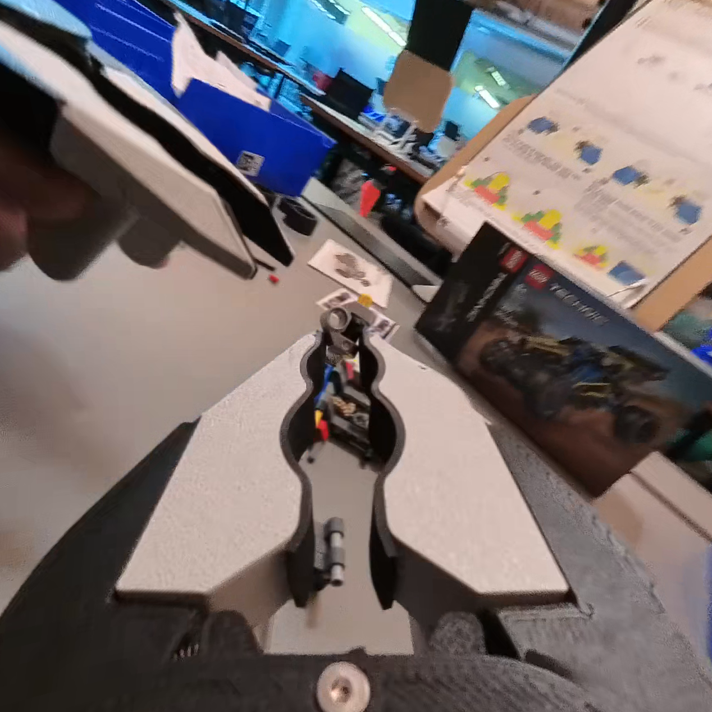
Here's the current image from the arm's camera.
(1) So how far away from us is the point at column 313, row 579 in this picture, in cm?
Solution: 19.1 cm
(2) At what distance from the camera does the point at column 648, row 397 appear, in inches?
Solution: 15.4 in
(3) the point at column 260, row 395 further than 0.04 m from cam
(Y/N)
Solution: Y
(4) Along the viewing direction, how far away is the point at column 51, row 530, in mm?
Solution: 159 mm
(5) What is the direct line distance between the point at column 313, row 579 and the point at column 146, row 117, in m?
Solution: 0.196 m
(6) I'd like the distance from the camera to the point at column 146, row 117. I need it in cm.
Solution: 17.1 cm
